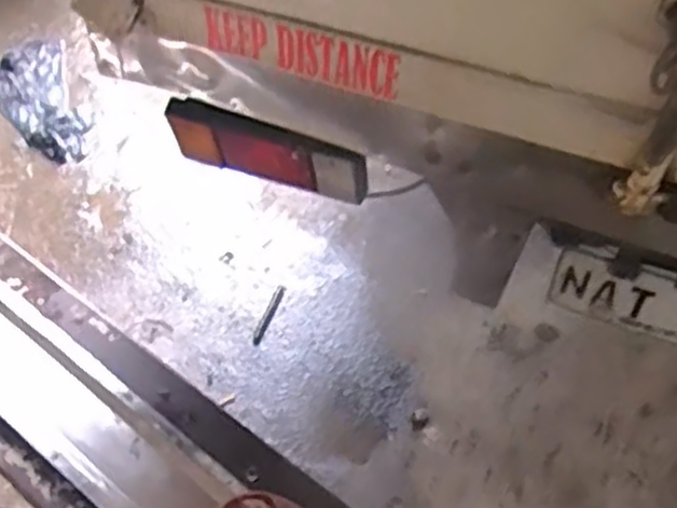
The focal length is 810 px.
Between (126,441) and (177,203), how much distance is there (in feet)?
3.340

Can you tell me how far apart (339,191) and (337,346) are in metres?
0.645

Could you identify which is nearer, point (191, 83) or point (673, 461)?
point (191, 83)

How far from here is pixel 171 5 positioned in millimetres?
1031

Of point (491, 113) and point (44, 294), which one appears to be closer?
point (491, 113)

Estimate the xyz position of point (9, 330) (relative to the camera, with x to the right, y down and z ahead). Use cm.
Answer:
(-52.6, 12.2, 124.7)

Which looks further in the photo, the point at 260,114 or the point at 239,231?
the point at 239,231

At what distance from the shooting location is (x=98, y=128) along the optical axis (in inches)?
85.53

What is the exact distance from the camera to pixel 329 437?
1.664m

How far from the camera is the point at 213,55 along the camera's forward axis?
1.064 meters

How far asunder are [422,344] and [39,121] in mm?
1210

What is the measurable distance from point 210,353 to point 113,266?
349 millimetres

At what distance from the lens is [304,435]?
1.661 metres

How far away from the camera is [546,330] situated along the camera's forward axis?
1845mm

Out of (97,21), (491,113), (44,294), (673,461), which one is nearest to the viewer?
(491,113)

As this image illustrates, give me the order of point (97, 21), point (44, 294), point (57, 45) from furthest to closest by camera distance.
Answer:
point (57, 45)
point (44, 294)
point (97, 21)

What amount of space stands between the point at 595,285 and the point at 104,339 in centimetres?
74.0

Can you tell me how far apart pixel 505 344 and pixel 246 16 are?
1062 mm

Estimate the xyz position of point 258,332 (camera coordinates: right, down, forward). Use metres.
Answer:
(-0.181, 0.176, 1.808)

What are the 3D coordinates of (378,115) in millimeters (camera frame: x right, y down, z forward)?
(48, -172, 1031)

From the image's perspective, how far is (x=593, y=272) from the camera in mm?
1241

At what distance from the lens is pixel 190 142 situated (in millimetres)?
1301

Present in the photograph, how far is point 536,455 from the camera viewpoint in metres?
1.618
